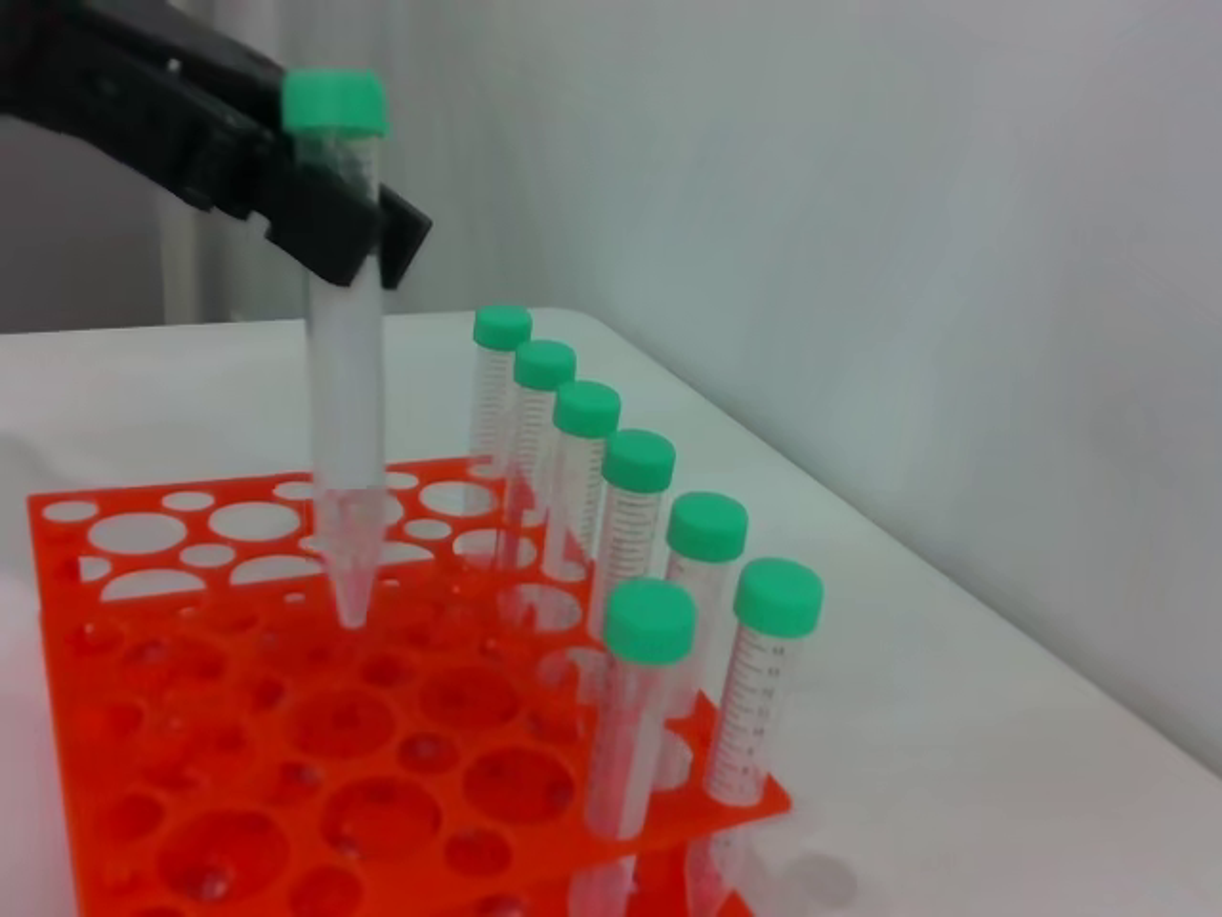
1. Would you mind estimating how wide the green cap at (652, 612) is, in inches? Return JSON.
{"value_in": 0.8}
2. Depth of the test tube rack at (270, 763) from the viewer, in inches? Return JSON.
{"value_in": 11.3}
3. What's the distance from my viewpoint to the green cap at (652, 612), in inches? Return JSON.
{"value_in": 9.7}
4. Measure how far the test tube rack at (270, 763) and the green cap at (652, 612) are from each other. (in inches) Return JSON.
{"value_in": 4.3}
